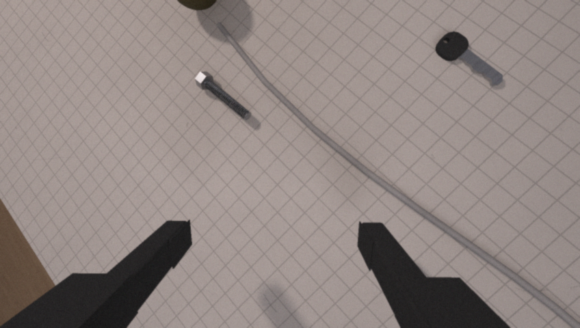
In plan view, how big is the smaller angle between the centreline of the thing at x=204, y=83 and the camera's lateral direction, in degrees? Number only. 40
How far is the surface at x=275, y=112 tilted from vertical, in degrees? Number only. 90
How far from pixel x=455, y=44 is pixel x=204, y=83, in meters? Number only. 0.188
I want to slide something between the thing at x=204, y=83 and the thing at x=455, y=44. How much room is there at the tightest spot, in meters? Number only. 0.142
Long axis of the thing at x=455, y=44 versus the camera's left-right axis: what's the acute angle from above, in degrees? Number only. 47
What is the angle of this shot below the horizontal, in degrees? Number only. 78
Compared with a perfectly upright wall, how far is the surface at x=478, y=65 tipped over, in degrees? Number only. 90
